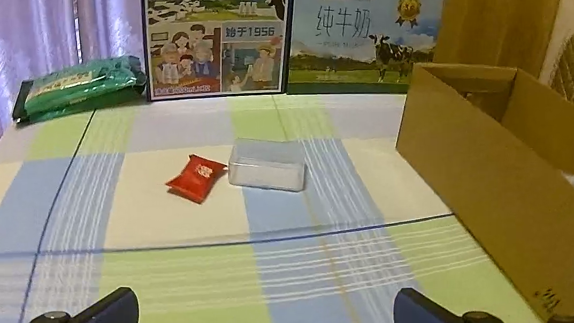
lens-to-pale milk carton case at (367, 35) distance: 60.5 cm
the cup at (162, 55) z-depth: not in this picture
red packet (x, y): (197, 178)
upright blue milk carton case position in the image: (217, 13)
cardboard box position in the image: (500, 195)
